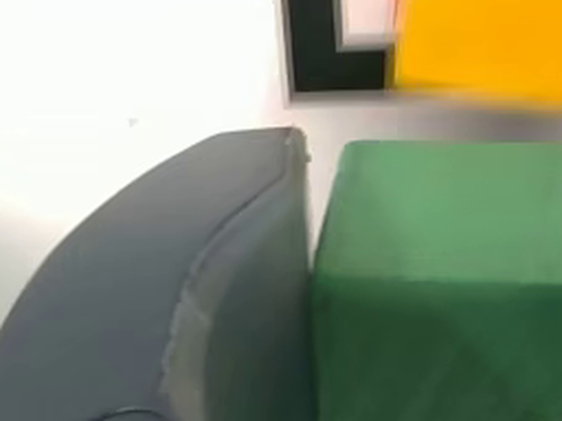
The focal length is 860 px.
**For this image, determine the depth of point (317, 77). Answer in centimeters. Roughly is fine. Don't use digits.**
Twenty-seven centimetres.

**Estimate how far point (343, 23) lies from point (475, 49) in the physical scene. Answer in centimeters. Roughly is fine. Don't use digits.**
Nine centimetres.

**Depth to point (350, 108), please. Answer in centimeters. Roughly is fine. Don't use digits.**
Twenty-eight centimetres.

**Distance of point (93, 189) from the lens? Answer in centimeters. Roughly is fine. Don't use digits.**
Thirty centimetres.

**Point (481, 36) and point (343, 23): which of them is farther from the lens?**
Point (343, 23).

